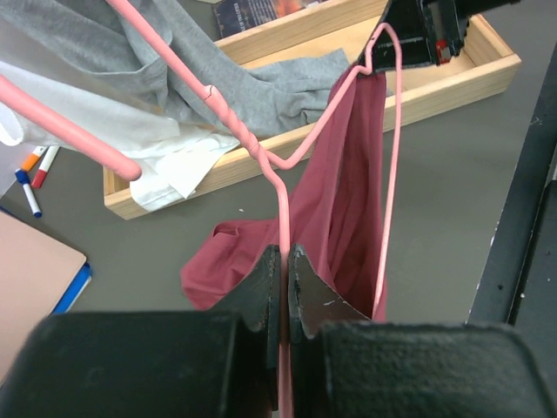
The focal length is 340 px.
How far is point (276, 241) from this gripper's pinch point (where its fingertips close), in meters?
0.259

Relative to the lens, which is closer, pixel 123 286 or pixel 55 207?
pixel 123 286

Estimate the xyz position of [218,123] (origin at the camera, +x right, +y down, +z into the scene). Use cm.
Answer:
(-8.7, -11.6, 45.6)

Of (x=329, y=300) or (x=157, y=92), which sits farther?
(x=157, y=92)

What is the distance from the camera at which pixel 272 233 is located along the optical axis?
0.420 meters

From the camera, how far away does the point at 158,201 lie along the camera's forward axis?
0.459m

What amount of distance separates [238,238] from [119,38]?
0.819 feet

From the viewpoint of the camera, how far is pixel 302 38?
0.564m

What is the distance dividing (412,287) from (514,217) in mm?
151

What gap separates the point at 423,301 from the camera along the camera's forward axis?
37.8cm

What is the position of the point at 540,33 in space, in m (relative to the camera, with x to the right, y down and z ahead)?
(0.377, -0.258, 0.494)

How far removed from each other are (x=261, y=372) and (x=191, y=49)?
415mm

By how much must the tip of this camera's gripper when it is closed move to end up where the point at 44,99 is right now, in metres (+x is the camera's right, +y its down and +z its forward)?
(-0.206, -0.114, 0.141)

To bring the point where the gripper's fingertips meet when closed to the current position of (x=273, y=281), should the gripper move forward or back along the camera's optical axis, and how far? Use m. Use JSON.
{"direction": "back", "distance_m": 0.048}

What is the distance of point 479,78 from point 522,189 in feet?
0.490

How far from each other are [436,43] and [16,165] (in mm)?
647

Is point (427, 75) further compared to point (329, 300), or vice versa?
point (427, 75)

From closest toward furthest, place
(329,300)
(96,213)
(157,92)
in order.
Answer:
(329,300)
(157,92)
(96,213)

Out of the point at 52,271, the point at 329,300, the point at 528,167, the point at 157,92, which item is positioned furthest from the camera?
the point at 52,271

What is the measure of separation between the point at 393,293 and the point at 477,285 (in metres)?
0.091

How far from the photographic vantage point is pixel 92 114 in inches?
12.99

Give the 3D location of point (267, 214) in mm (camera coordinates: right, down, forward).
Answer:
(-21, 7, 458)

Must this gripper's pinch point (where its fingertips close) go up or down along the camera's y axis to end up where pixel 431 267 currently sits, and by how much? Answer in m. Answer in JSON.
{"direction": "down", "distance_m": 0.048}

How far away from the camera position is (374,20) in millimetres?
562

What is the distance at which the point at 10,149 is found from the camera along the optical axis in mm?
550

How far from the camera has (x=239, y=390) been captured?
0.148 feet

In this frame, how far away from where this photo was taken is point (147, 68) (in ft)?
1.086
